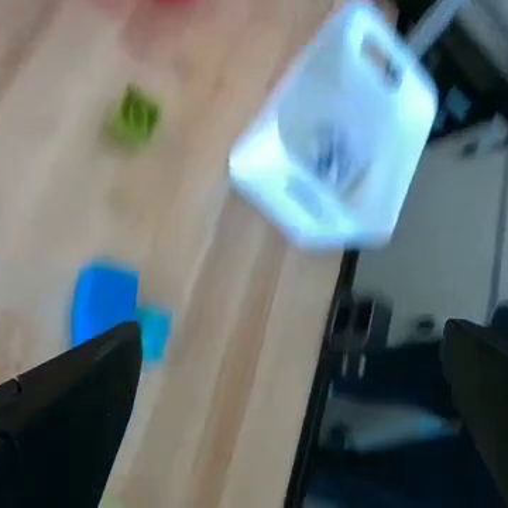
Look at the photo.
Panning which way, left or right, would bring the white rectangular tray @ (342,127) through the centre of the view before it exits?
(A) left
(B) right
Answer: B
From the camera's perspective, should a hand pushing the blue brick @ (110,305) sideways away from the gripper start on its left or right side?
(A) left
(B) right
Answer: B
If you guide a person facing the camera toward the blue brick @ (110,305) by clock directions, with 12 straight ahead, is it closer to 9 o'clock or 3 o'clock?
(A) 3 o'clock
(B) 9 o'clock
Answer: A
